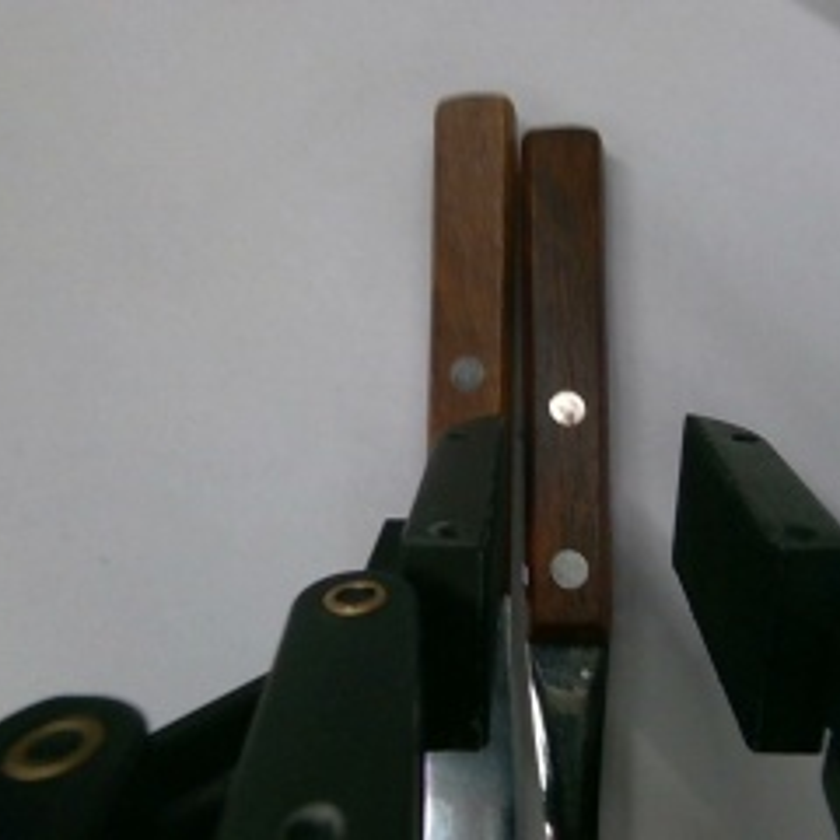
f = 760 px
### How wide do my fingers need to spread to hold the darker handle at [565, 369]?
Around 0.012 m, I'd say.

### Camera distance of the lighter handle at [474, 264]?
That's 0.136 m.

